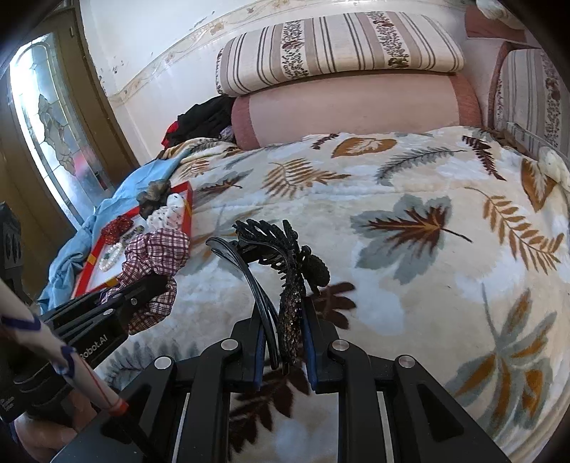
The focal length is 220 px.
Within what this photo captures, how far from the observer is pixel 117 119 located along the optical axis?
34.93 inches

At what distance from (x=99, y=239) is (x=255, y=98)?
59.0 centimetres

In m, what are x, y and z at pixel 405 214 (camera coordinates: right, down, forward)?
(0.154, -0.039, 0.240)

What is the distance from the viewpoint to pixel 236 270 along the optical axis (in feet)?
0.821

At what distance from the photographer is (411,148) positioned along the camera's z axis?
1.161 feet

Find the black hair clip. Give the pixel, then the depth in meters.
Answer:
(285,256), 0.125 meters

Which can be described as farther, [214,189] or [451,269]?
[214,189]

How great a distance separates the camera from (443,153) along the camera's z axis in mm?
309

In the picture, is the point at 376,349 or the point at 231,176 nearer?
the point at 376,349

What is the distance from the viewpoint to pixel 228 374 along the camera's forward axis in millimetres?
64

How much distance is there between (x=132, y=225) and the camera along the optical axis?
42.5 centimetres

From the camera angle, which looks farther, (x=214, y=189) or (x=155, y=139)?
(x=155, y=139)

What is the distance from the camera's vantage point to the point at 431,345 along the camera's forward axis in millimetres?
124

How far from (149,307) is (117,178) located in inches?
51.96

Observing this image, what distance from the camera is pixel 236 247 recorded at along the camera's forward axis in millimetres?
145

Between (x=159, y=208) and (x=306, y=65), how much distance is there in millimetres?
500

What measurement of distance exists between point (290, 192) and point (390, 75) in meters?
0.460

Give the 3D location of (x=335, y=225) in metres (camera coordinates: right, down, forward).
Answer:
(0.066, -0.025, 0.262)
